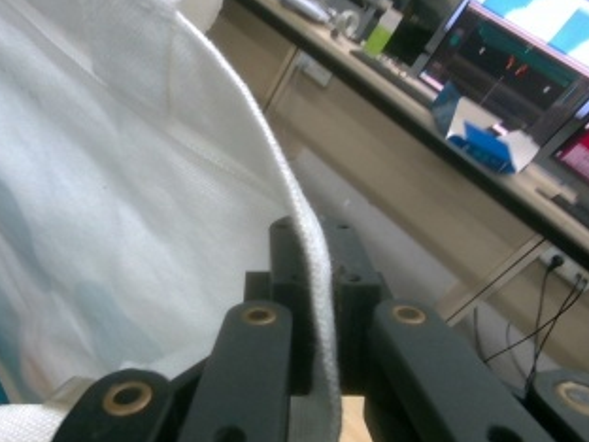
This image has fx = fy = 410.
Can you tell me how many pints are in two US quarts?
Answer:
Four pints
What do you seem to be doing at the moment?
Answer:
I seem to be gripping the edge of a piece of white fabric, perhaps to move or open it.
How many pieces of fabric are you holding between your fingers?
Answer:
One
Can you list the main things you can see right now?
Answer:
White fabric, black gripper fingers, desk, monitors, blue-and-white box-like item, cables
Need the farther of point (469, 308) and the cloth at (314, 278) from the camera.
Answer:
point (469, 308)
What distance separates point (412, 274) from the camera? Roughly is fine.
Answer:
2.3 metres
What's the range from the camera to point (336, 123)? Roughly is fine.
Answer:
1.8 metres
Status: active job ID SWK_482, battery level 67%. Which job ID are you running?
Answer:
SWK_482
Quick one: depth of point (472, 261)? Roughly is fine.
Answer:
1.7 metres
